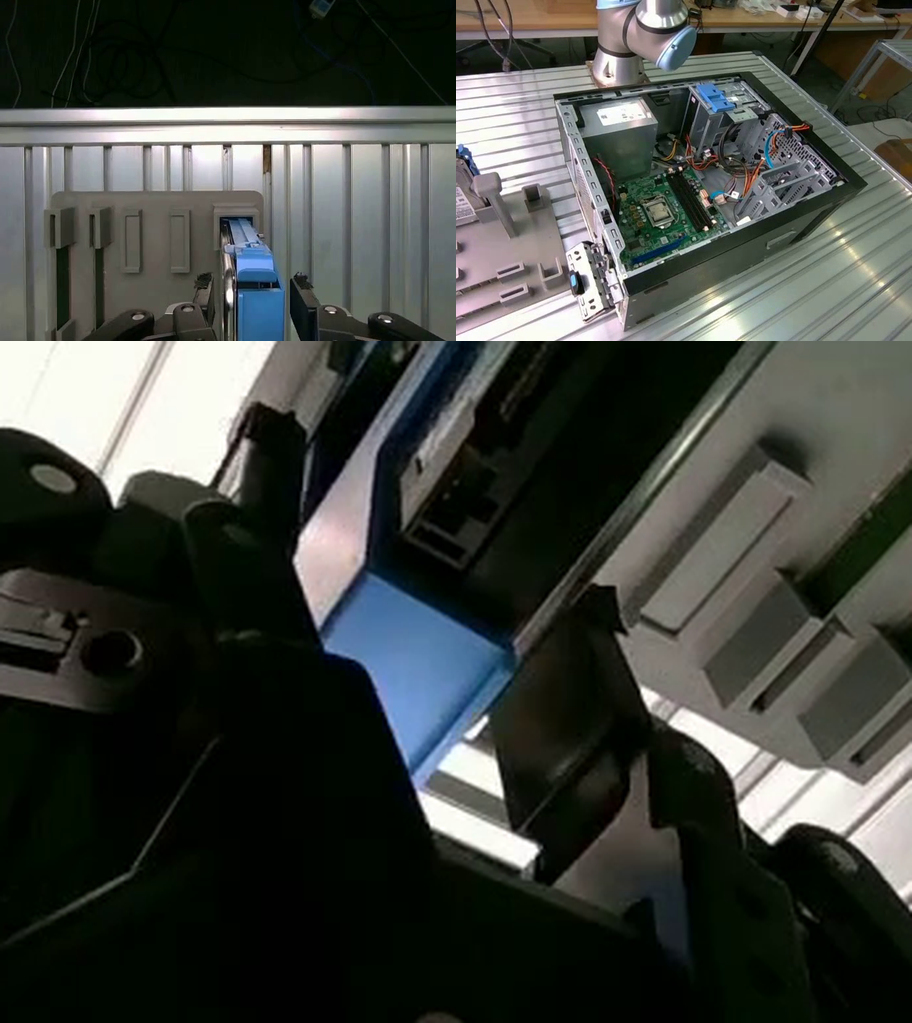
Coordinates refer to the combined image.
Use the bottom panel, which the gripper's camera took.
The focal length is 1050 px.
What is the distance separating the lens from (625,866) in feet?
0.356

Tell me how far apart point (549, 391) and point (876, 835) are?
289 mm

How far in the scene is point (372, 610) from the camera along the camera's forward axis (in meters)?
0.119

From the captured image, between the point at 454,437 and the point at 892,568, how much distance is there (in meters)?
0.209

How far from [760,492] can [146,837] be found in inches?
8.42

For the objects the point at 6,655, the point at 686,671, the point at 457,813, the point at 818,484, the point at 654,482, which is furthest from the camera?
the point at 457,813

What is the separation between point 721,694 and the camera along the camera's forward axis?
0.961 feet

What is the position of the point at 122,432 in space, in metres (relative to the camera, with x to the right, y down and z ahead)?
(-0.088, -0.066, 0.263)

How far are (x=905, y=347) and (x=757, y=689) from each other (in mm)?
92

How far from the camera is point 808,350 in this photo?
0.842 feet

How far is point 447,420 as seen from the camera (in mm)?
124

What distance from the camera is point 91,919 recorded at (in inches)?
2.73

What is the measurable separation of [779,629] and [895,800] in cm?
10.2

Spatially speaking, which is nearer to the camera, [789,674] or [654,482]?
[654,482]

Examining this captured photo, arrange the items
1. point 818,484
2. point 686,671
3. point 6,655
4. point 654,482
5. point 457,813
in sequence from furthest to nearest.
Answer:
point 457,813 → point 686,671 → point 818,484 → point 654,482 → point 6,655

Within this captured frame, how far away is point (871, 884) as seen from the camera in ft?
0.404

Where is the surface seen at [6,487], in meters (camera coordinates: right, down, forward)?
(-0.043, -0.019, 0.095)

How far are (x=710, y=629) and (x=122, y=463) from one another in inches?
6.53

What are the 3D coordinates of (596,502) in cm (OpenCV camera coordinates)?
(1.6, -2.0, 11.8)

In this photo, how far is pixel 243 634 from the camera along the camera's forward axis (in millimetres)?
96

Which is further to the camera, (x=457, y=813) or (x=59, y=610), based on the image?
(x=457, y=813)

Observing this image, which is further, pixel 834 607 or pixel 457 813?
pixel 457 813

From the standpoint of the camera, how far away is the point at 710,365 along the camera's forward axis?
0.110 metres
